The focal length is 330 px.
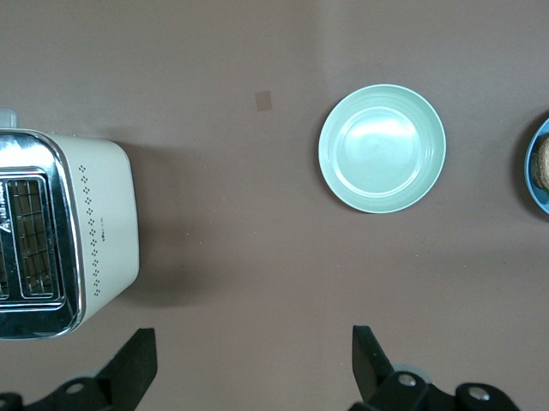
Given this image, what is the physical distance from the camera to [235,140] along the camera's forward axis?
1.762ft

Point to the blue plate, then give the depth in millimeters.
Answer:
(532, 187), 526 millimeters

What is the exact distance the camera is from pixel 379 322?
577 millimetres

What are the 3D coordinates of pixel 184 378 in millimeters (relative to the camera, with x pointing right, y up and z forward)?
(-167, -305, 595)

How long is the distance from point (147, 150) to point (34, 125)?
0.187 m

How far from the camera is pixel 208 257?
0.564 meters

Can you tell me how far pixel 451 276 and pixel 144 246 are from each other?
0.526 m

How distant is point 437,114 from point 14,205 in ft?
1.890

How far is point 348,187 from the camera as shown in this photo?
0.535m

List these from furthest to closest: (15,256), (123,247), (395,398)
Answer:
1. (123,247)
2. (15,256)
3. (395,398)

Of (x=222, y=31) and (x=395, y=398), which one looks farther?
(x=222, y=31)

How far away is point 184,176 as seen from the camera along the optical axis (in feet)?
1.790

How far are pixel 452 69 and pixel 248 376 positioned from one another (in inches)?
24.40

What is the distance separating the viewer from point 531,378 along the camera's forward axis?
23.18 inches

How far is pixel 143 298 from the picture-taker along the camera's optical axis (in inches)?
22.62

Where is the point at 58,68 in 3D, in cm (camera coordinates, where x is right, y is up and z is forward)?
(-34.8, 22.3, 52.4)

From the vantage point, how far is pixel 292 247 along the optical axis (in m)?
0.560

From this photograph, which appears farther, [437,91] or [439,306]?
[439,306]
